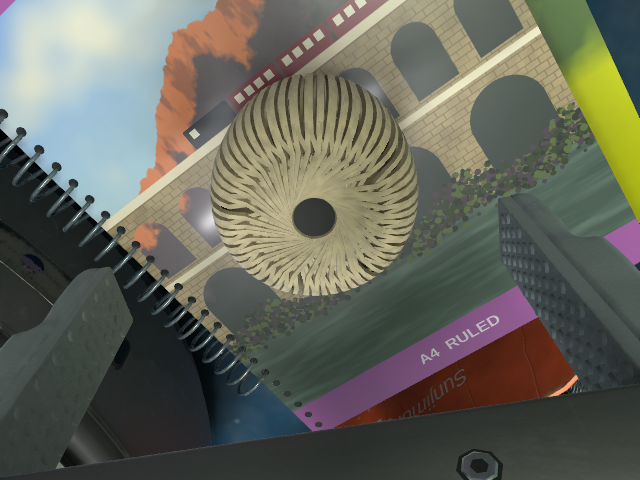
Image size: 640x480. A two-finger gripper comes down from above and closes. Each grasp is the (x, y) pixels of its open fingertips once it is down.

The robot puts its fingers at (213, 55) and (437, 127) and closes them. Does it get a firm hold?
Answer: No

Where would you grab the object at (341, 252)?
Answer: [[194, 176], [432, 180]]

